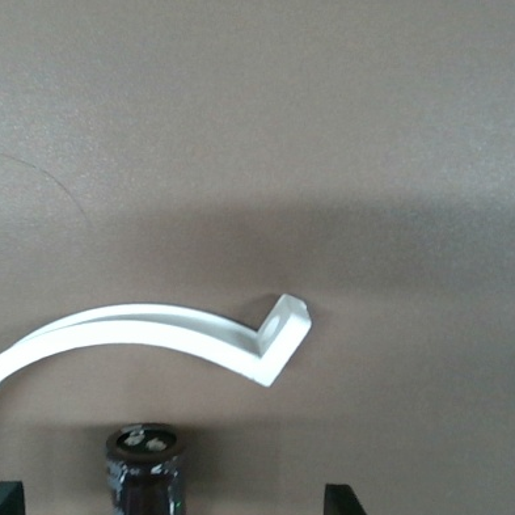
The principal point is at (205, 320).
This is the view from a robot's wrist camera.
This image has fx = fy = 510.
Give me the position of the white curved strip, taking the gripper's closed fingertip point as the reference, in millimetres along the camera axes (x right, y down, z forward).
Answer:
(-24, -55, -4)
